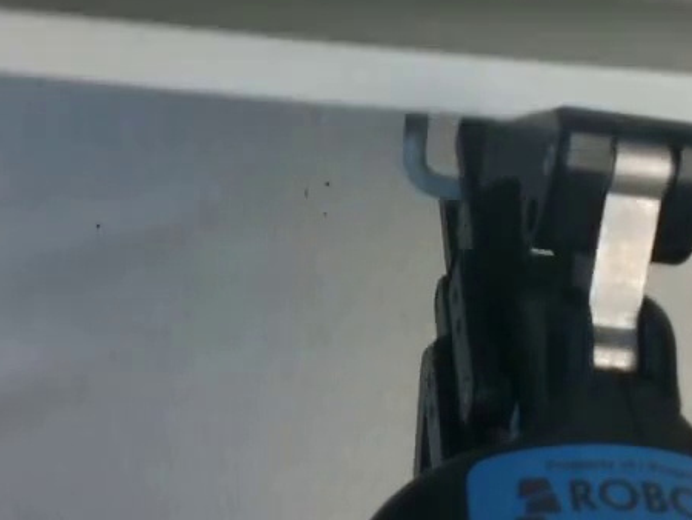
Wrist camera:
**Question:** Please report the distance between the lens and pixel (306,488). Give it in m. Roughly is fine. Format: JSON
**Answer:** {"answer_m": 0.58}

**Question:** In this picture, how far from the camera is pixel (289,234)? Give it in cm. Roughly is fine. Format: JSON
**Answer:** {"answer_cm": 54}

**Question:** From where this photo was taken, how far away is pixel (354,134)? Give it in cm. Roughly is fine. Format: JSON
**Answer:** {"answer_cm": 53}

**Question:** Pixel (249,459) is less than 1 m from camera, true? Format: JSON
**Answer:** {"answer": true}

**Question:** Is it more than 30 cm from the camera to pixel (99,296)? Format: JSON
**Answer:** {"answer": true}

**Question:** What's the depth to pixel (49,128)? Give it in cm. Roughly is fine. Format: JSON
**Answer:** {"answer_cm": 52}

